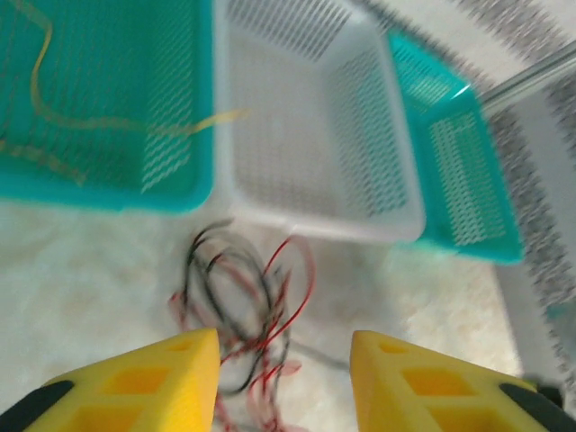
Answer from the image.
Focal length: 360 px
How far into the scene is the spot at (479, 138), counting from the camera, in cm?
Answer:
around 63.4 cm
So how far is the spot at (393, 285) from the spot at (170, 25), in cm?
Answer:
around 43.1 cm
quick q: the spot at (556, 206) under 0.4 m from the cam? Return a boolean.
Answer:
false
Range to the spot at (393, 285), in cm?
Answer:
around 51.3 cm
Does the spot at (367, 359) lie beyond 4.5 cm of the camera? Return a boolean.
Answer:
true
